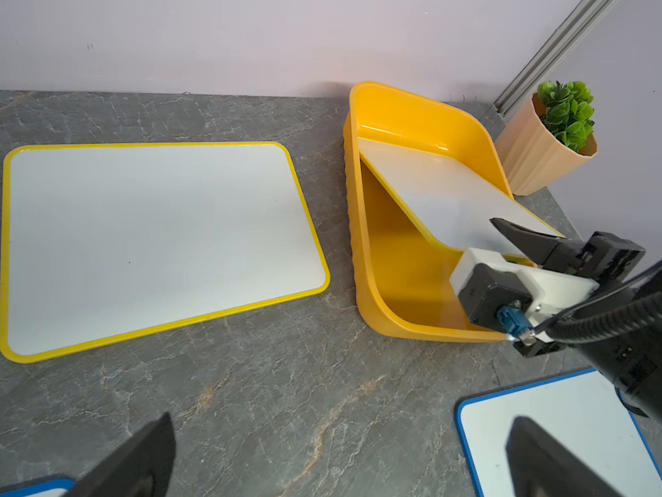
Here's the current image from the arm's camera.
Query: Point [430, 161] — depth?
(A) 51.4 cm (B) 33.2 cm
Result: A
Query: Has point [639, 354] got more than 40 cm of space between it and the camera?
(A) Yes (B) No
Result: B
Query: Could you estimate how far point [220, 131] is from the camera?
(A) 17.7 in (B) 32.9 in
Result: A
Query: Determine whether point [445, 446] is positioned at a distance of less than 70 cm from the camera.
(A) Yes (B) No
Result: A
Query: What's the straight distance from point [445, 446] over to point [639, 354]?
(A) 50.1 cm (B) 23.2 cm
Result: B
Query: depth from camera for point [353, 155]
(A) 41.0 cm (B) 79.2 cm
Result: A
